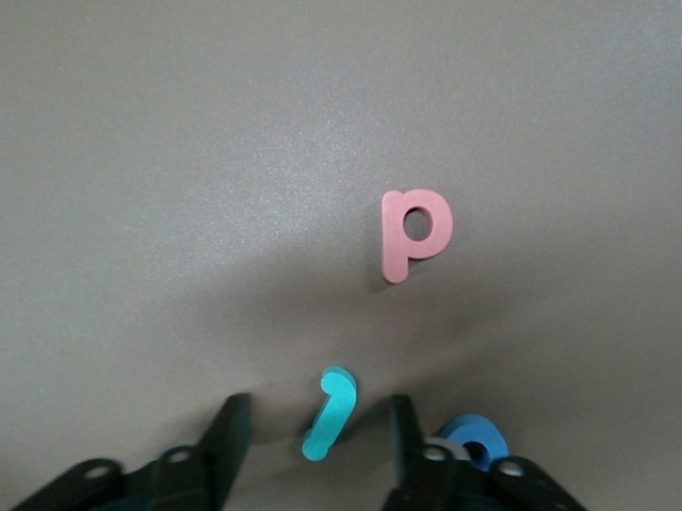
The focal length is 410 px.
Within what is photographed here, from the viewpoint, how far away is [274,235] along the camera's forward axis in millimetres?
152

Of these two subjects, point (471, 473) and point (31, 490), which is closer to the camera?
point (471, 473)

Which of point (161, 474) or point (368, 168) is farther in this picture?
point (368, 168)

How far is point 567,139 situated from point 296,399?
5.47 inches

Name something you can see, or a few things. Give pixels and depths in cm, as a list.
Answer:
- teal hooked toy letter [327, 414]: 14.8 cm

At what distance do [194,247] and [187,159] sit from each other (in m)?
0.033

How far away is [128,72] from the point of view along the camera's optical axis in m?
0.150

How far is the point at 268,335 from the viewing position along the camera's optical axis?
0.153 meters

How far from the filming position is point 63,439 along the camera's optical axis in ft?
0.507

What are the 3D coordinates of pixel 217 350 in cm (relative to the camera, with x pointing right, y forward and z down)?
(-4.7, 15.4, 3.4)

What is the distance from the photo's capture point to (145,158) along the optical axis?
0.495 ft

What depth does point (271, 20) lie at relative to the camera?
0.488 feet

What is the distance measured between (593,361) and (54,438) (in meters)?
0.205

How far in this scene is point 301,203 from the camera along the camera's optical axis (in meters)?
0.152

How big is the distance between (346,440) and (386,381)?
2.7cm

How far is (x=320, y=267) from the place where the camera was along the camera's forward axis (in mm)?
153

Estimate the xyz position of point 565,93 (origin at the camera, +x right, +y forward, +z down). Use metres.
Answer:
(0.081, 0.150, -0.061)
